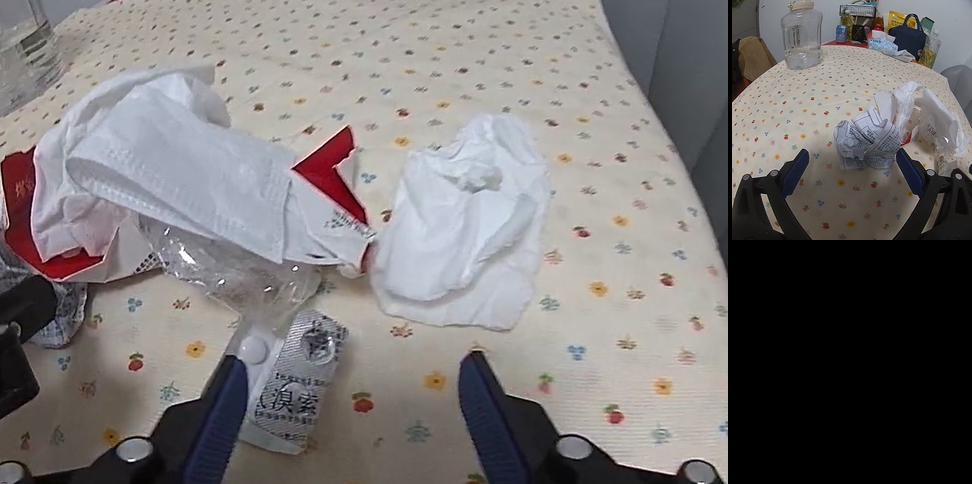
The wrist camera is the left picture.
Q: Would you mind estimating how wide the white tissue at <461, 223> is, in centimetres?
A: 6.7 centimetres
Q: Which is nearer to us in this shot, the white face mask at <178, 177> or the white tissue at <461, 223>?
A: the white face mask
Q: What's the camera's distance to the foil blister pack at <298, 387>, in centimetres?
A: 12.7 centimetres
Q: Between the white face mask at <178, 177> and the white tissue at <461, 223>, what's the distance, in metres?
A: 0.105 metres
